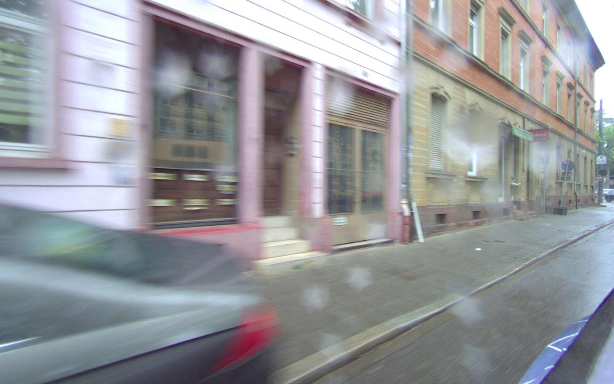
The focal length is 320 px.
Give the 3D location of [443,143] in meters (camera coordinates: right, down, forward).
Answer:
(4.19, -1.28, 9.46)

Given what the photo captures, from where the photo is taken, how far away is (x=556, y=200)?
17.7m

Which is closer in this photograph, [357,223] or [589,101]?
[357,223]

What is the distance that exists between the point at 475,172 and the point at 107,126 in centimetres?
1117

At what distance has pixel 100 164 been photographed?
12.1 feet

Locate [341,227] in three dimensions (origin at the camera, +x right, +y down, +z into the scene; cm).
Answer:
(80, 78, 658)

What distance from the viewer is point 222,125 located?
4.75m

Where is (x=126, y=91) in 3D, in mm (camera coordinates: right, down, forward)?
(-2139, -1130, 3840)

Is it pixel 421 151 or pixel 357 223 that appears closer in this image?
pixel 357 223

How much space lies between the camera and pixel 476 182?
10.8 m

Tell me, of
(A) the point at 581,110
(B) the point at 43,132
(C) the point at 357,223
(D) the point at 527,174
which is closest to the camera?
(B) the point at 43,132

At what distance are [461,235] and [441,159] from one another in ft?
7.22

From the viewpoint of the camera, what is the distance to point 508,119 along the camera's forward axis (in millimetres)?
12557

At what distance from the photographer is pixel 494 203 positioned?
38.0ft

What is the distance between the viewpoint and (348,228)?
6704mm

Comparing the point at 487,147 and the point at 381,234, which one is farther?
the point at 487,147

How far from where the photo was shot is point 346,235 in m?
6.65

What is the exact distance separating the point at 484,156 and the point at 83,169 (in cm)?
1160

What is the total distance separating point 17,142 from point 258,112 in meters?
3.51

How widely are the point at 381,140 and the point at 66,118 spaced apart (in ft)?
20.9

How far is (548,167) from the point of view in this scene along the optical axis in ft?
50.7

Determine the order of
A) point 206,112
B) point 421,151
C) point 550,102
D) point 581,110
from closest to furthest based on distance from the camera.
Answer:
point 206,112 → point 421,151 → point 550,102 → point 581,110

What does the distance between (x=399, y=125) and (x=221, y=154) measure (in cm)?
472
